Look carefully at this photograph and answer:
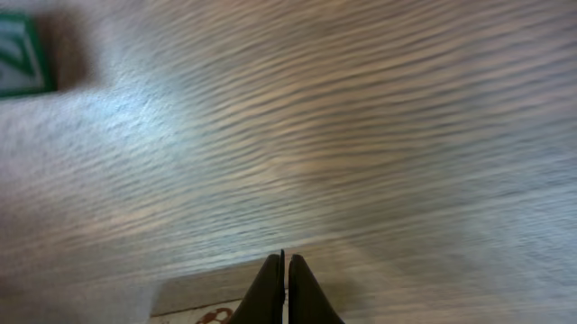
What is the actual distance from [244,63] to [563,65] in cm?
10.2

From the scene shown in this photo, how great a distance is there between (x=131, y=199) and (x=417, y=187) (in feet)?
0.393

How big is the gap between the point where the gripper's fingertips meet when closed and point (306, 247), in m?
0.030

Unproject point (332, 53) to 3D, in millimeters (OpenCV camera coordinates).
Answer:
(16, -37, 99)

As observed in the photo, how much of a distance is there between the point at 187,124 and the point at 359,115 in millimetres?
65

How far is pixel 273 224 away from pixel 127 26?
94 mm

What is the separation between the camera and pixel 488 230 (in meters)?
0.110

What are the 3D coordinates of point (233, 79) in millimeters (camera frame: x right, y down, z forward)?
(-19, -30, 107)

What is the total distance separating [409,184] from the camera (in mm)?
109

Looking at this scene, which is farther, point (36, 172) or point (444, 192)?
point (36, 172)

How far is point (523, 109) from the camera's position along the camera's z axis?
96 millimetres

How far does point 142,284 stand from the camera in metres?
0.143

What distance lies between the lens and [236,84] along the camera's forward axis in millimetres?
107

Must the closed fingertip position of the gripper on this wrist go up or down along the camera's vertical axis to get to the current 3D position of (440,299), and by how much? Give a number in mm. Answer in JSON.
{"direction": "down", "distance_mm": 23}

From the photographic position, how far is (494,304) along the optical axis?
0.119 meters

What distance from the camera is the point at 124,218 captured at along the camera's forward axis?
0.133m

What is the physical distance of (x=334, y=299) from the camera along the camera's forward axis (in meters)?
0.129

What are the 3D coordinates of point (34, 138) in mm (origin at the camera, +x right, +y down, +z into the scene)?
(-110, -10, 127)

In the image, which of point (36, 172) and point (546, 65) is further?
point (36, 172)

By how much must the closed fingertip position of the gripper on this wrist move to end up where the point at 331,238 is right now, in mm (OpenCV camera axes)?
(19, -3, 25)

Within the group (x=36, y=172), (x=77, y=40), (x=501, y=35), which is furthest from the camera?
(x=36, y=172)

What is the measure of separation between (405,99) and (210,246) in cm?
10.0

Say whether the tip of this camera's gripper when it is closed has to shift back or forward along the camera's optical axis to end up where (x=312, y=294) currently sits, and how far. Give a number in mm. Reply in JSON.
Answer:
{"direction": "back", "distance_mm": 29}

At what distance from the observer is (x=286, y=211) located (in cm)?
12.0

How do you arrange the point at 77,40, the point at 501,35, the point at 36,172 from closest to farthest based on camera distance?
the point at 501,35
the point at 77,40
the point at 36,172
